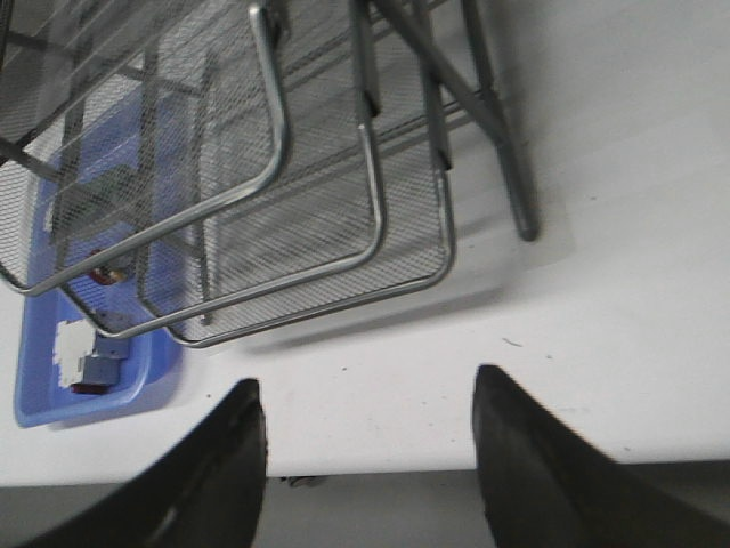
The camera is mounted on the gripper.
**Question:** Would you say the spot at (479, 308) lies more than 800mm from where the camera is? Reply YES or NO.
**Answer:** NO

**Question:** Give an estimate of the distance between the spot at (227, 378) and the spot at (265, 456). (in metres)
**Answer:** A string stretched from the spot at (227, 378) to the spot at (265, 456) would measure 0.36m.

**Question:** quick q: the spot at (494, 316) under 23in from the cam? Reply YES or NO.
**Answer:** YES

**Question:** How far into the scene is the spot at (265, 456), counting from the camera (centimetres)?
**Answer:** The camera is separated from the spot at (265, 456) by 11cm.

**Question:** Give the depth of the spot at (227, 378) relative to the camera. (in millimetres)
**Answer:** The spot at (227, 378) is at a depth of 447mm.

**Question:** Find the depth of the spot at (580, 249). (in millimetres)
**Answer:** The distance from the camera to the spot at (580, 249) is 291mm.

